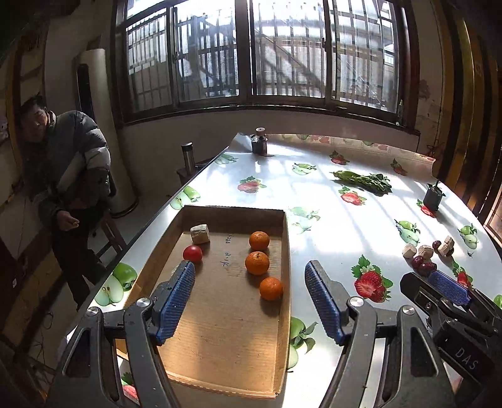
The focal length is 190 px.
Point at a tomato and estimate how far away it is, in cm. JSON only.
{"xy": [192, 254], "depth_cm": 28.5}
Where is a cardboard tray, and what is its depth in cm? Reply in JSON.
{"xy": [229, 346], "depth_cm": 19.0}
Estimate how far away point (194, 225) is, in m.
0.373
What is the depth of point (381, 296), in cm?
22.4
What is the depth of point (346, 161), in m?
0.632
